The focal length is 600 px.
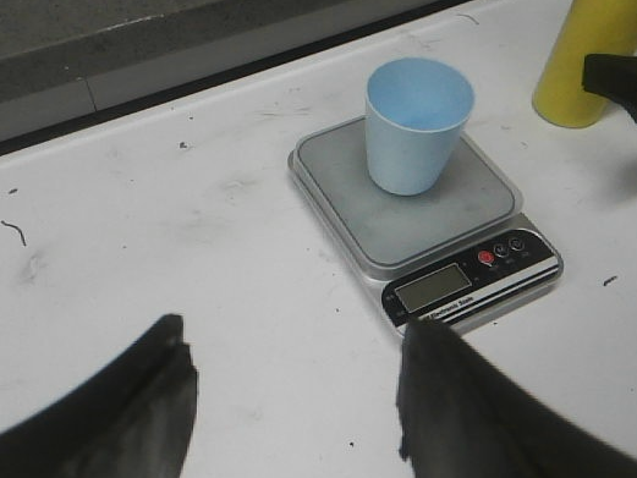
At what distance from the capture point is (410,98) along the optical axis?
0.442 metres

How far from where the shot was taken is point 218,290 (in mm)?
454

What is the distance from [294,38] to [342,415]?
0.375 m

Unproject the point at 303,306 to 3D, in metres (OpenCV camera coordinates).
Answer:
(-0.011, 0.050, 0.448)

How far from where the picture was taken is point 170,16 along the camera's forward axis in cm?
49.8

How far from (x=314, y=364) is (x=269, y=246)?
10.6 cm

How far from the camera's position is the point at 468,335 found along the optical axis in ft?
1.444

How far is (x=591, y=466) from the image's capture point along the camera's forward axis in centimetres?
7.1

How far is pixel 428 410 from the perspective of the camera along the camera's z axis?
0.106m

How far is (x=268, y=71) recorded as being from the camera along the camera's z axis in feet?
1.972

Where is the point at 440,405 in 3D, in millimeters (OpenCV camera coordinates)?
(20, 27, 100)

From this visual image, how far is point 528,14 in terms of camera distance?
0.671m

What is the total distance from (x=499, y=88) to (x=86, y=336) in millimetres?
441

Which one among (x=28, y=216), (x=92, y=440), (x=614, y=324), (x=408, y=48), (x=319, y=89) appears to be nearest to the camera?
(x=92, y=440)

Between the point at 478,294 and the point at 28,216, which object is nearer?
the point at 478,294

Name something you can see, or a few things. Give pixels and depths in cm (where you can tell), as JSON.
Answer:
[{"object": "scale", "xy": [437, 229], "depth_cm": 44.9}, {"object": "cup", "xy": [417, 124]}]

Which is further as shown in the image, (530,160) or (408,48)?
(408,48)

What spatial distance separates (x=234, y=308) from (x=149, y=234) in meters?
0.099
